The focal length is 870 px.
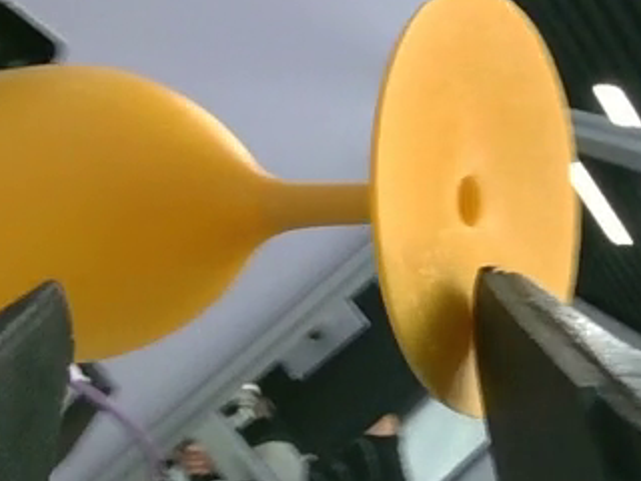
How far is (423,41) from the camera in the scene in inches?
5.51

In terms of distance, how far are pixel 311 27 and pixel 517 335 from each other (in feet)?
2.642

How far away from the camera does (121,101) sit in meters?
0.193

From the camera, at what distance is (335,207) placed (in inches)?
6.93

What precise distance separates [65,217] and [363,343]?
37.15 inches

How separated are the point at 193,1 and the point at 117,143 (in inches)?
27.54

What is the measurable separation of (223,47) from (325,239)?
0.819 feet

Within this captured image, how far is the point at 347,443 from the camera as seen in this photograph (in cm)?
106.7

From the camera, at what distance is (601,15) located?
9.537ft

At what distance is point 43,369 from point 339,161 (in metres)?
0.829

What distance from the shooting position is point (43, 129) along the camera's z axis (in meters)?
0.192

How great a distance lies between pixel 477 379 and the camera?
0.483 ft

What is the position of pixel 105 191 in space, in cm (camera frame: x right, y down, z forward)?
(-4.7, -1.1, 18.7)

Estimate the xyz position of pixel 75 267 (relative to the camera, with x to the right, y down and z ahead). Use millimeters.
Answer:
(-54, 6, 188)

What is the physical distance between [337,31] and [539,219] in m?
0.767

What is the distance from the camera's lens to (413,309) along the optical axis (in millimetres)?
135

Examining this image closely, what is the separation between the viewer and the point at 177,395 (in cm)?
97.4

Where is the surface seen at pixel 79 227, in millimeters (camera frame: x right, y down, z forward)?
(-53, -3, 187)
